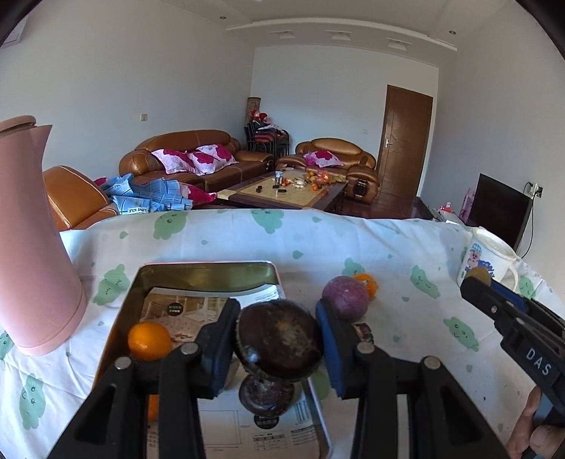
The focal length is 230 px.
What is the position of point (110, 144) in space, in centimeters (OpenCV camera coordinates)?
(-182.1, -95.4, 181.9)

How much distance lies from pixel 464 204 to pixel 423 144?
2.369 m

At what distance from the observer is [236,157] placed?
10.914ft

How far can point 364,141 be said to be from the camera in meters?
3.804

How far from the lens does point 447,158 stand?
267.3cm

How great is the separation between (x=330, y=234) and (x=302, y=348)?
239 millimetres

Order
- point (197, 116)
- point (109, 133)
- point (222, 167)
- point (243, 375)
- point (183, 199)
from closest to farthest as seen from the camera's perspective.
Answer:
point (243, 375)
point (183, 199)
point (109, 133)
point (222, 167)
point (197, 116)

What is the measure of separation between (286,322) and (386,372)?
0.049 meters

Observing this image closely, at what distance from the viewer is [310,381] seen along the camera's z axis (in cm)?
12.3

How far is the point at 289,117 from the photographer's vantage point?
4049mm

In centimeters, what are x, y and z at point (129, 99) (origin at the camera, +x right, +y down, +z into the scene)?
(-168.9, -151.6, 184.3)

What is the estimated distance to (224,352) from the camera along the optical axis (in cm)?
7.9

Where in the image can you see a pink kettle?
(26, 238)

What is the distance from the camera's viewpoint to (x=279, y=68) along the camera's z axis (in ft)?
12.162

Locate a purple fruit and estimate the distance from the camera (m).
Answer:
(346, 298), 0.209 m

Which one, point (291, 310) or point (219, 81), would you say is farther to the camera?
point (219, 81)

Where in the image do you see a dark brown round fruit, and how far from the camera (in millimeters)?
(281,339), 88 millimeters

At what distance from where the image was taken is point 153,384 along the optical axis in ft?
0.186

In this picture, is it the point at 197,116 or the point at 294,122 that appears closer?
the point at 197,116

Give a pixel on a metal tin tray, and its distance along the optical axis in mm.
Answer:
[206,272], 235 mm

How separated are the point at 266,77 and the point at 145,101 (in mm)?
2682
